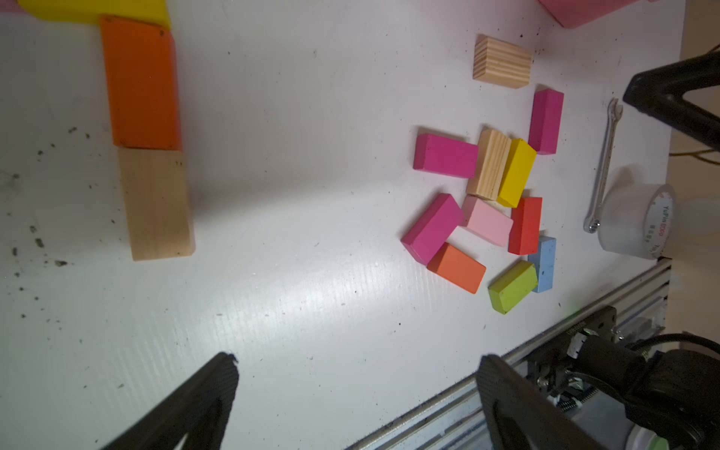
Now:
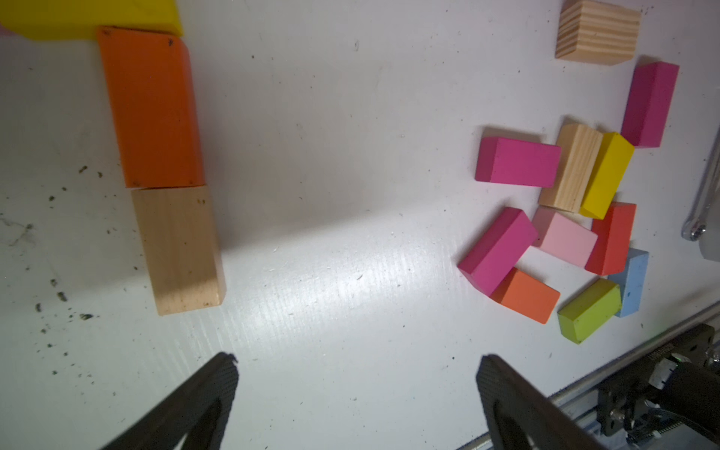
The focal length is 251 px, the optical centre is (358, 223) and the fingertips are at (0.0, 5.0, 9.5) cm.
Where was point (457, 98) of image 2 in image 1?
[397, 101]
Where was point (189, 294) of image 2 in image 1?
[162, 244]
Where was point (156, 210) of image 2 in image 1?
[139, 166]
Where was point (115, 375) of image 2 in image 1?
[83, 322]
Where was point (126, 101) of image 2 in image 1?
[120, 75]
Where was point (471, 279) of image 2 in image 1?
[411, 250]
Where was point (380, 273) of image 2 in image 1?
[334, 243]
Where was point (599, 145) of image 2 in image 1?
[509, 147]
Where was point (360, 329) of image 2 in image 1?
[317, 292]
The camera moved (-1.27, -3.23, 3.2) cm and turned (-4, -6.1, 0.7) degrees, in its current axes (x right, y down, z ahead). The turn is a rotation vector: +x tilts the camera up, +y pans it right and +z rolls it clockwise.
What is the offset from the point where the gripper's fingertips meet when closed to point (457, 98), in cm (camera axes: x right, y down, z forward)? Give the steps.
In image 1: (397, 101)
Lens distortion: small
Without the rotation = (397, 101) rotated by (4, 6.1, -0.7) degrees = (425, 75)
Disparity in x = 425 - 457 = -32 px
Pixels from centre = 425 - 358 = 67 px
Depth = (focal length * move right - pixels from centre * move ahead) / disparity = (251 * (-1.27) - 67 * 3.2) / (-32) = (-318.77 - 214.4) / (-32) = -533.17 / (-32) = 16.7 cm
Right of the camera ~ 6.6 cm
Down from the camera ~ -7.8 cm
Offset = (right, down, depth) - fingertips = (6.6, -7.8, 16.7) - (0.0, 5.0, 9.5) = (6.6, -12.8, 7.2) cm
Would the fingertips close on that exact spot? no
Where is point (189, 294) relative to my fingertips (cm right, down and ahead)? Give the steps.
In image 1: (162, 244)
Lens distortion: small
Without the rotation = (162, 244) rotated by (4, 6.1, -0.7) degrees = (203, 228)
Disparity in y = 228 - 294 = -66 px
Pixels from centre = 228 - 223 = 5 px
Depth = (focal length * move down - pixels from centre * move ahead) / disparity = (251 * (-3.23) - 5 * 3.2) / (-66) = (-810.73 - 16) / (-66) = -826.73 / (-66) = 12.5 cm
Right of the camera ~ -8.4 cm
Down from the camera ~ 3.3 cm
Offset = (right, down, depth) - fingertips = (-8.4, 3.3, 12.5) - (0.0, 5.0, 9.5) = (-8.4, -1.7, 3.0) cm
Would the fingertips close on that exact spot? no
